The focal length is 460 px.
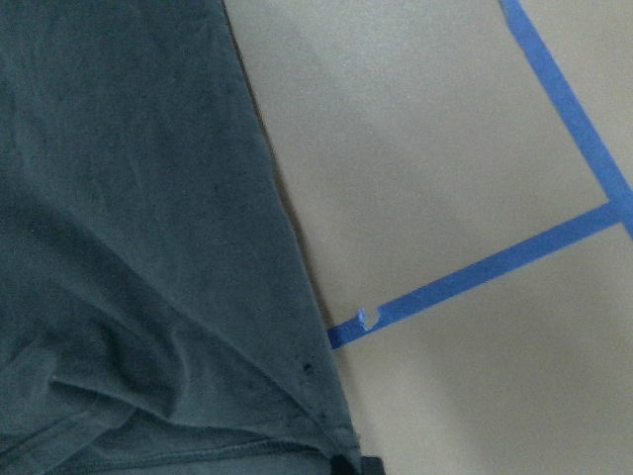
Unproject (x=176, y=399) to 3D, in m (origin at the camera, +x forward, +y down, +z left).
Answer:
(0.221, 0.079, 0.068)

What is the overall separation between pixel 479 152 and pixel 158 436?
0.207 meters

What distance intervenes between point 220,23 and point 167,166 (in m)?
0.081

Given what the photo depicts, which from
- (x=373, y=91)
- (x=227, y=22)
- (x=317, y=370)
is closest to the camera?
(x=317, y=370)

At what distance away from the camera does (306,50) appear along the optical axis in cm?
24.1

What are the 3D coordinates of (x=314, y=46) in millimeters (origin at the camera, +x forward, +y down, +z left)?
(241, -100, 2)

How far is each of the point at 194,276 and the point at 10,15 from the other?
0.608 ft

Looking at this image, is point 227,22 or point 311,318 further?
point 227,22

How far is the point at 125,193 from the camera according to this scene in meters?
0.238

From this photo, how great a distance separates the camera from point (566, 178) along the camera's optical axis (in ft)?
0.675

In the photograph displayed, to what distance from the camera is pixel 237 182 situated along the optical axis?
0.228 m

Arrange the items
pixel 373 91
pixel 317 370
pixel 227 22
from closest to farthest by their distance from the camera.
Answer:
pixel 317 370, pixel 373 91, pixel 227 22

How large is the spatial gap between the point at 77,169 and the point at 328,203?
5.39 inches

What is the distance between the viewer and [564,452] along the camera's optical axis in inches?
7.73

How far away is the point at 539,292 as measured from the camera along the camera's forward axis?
20.4cm

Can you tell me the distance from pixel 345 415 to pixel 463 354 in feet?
0.205

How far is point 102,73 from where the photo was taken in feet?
0.806

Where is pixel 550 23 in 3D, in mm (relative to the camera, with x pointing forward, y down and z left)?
(213, -100, -109)

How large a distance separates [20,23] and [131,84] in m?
0.078

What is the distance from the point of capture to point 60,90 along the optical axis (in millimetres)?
251

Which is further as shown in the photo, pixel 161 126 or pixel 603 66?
pixel 161 126

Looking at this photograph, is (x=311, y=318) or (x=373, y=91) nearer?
(x=311, y=318)

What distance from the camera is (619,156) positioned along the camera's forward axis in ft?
0.660
